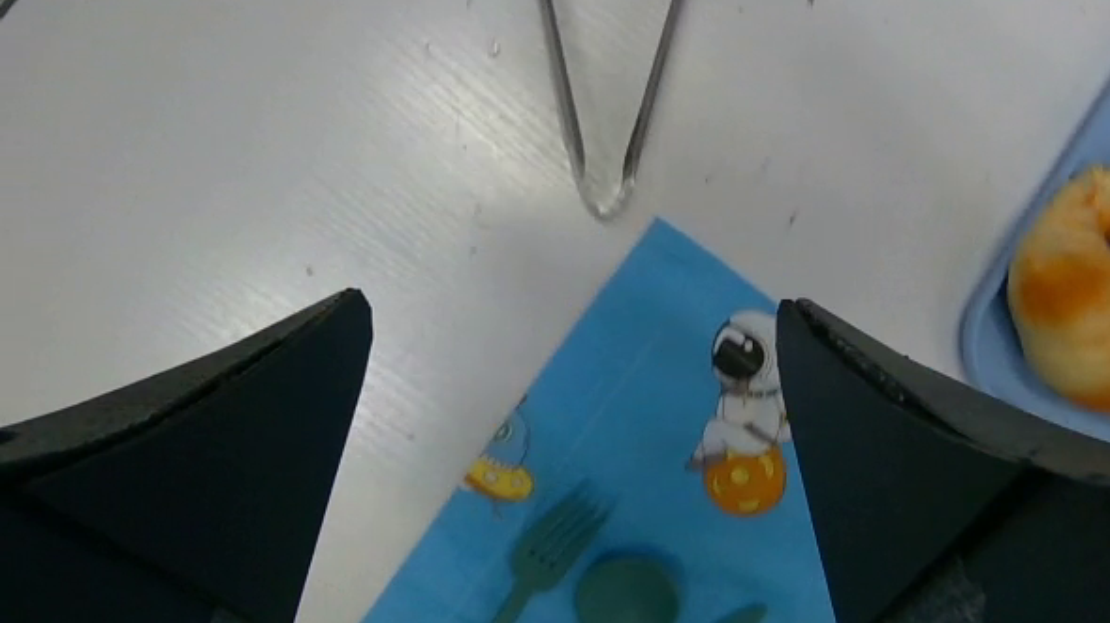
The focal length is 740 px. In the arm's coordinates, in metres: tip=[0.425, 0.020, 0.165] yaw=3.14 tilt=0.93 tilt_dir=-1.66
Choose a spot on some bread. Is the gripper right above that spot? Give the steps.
Bread: pixel (1105, 277)
Going straight down, the gripper lands at: (543, 278)
Error right in the image ≈ 0.215 m
Error up in the image ≈ 0.003 m
Image right, in the arm's axes = (cos(yaw), sin(yaw)) = (cos(3.14), sin(3.14)) = (-1.000, 0.002)
Image up, in the arm's axes = (-sin(yaw), cos(yaw)) = (-0.002, -1.000)
Move = error right × image right + error up × image up = 0.215 × (-1.000, 0.002) + 0.003 × (-0.002, -1.000) = (-0.215, -0.003) m
Goal = tip + move = (0.425, 0.020) + (-0.215, -0.003) = (0.210, 0.017) m
Length of the move = √((-0.215)² + (-0.003)²) = 0.215 m
Lined up (within 0.02 m)? 0.215 ≥ 0.02, so no
